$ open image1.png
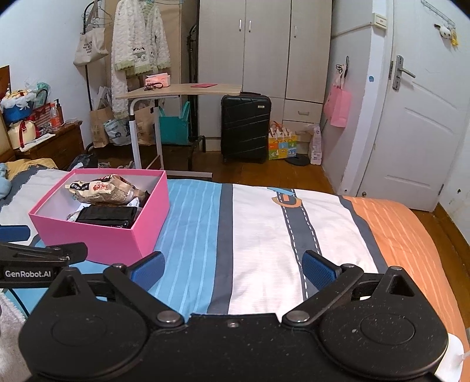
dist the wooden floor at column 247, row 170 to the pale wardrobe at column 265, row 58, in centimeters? The real-world distance between the wooden floor at column 247, row 170 and the pale wardrobe at column 265, row 58 is approximately 90.5 cm.
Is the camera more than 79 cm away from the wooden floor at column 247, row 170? Yes.
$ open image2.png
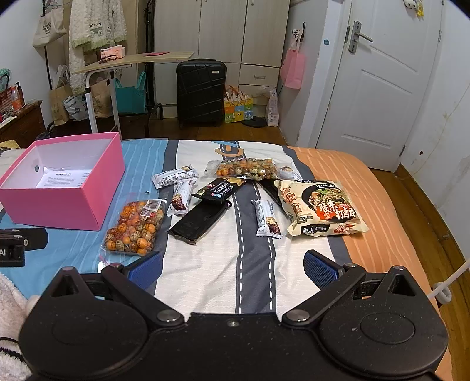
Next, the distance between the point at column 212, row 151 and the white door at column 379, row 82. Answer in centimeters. As the crow flies, the point at column 212, row 151 to the white door at column 379, row 82 is 126.5 cm.
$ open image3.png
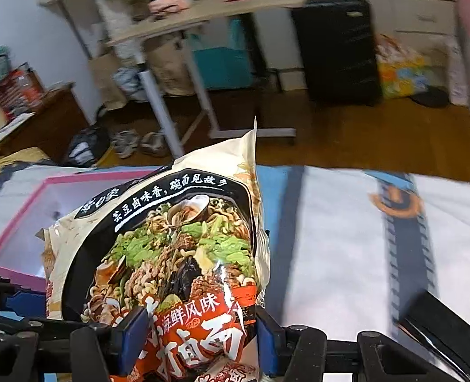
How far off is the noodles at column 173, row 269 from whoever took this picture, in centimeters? From the lens, the noodles at column 173, row 269 is about 12.5 cm away.
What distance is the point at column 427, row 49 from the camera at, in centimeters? The point at column 427, row 49 sits 133.9 cm from the camera.
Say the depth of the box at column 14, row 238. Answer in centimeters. In this image, the depth of the box at column 14, row 238 is roughly 47.1 cm.
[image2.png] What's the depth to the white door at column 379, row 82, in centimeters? The camera sees the white door at column 379, row 82 at a depth of 101.7 cm.
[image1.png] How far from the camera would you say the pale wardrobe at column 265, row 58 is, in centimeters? The range from the camera to the pale wardrobe at column 265, row 58 is 139.9 cm.
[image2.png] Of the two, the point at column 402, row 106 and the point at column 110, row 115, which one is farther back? Measured from the camera, the farther of the point at column 402, row 106 and the point at column 110, row 115 is the point at column 110, row 115.
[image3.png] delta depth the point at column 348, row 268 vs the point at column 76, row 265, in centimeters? Taking the point at column 76, row 265 as the reference, the point at column 348, row 268 is farther away by 23.5 cm.
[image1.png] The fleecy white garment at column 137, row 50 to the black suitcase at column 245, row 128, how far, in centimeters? The black suitcase at column 245, row 128 lies at a distance from the fleecy white garment at column 137, row 50 of about 96.7 cm.
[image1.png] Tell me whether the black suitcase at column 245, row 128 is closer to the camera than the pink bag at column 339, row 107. No.
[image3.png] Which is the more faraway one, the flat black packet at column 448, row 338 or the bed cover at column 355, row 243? Of the flat black packet at column 448, row 338 and the bed cover at column 355, row 243, the one sitting further away is the bed cover.
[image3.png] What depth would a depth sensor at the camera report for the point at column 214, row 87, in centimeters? The point at column 214, row 87 has a depth from the camera of 147.3 cm.
